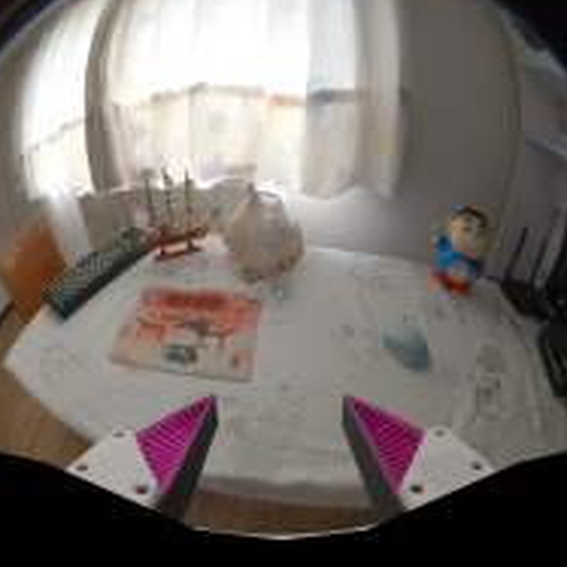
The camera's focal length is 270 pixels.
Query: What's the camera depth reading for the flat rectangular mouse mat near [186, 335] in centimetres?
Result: 44.1 cm
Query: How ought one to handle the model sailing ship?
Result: Gently, by its base, avoiding the masts
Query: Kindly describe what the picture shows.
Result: The picture shows a gripper facing a cloth-covered table that holds assorted objects, in front of a bright curtained window.
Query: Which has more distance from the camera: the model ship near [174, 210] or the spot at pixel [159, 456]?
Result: the model ship near [174, 210]
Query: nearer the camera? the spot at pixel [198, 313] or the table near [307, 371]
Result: the table near [307, 371]
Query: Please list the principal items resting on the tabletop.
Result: Keyboard, model ship, large shell-like object, illustrated mat, mouse, cartoon figurine
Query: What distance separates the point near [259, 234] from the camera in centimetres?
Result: 54.9 cm
